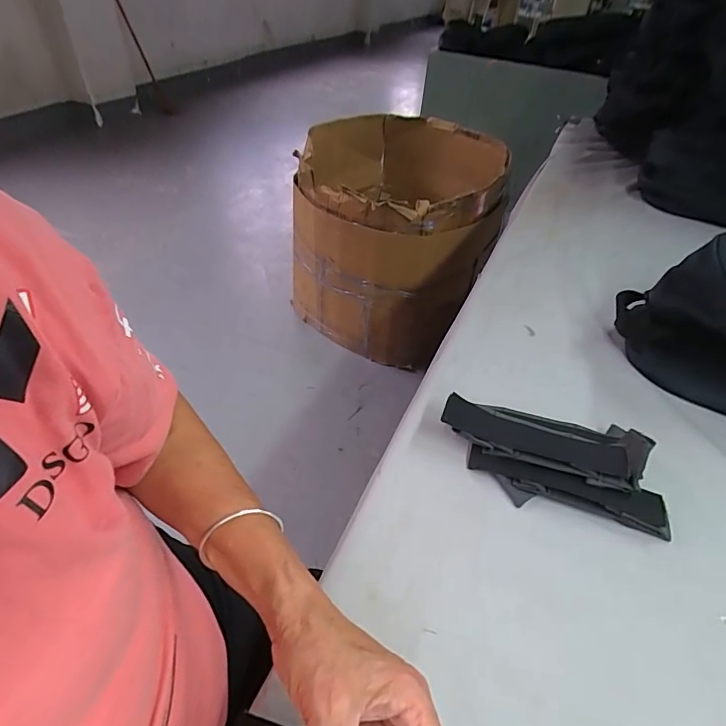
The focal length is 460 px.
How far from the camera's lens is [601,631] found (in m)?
0.37

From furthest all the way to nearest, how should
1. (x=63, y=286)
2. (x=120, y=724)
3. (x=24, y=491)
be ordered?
(x=120, y=724), (x=63, y=286), (x=24, y=491)

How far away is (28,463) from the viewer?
17.9 cm

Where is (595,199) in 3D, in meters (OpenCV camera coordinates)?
(0.539, -0.378, 1.057)

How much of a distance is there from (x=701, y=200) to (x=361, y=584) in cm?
111.5

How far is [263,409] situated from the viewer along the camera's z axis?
4.943 feet

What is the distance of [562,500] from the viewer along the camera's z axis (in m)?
0.45

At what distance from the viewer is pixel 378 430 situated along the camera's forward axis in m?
1.43

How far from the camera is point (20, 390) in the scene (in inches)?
7.14

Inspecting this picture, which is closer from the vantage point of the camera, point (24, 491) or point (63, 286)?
point (24, 491)

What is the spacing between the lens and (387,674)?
0.23 m

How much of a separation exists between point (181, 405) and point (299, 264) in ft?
4.68

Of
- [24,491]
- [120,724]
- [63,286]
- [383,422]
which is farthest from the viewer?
[383,422]

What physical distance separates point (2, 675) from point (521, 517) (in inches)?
15.65

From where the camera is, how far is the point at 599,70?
2.14 metres

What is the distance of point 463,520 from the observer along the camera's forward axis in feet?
1.44

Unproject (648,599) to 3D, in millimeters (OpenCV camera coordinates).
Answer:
(244, 203, 390)

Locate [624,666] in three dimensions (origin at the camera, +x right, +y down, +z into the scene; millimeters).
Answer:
(203, 236, 354)

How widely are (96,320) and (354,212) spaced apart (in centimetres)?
121.4

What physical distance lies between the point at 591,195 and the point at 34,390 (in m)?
1.21

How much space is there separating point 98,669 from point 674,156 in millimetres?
1190

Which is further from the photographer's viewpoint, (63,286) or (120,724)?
(120,724)

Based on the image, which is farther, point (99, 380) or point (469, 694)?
point (469, 694)
